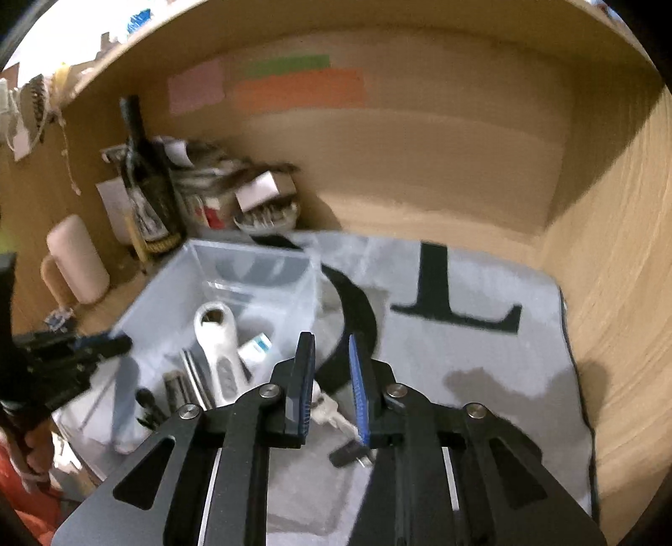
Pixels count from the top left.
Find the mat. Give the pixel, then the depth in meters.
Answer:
[483, 357], 0.229 meters
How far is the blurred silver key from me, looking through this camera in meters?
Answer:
roughly 0.194 meters
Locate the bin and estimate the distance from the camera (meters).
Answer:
[252, 261], 0.269 meters
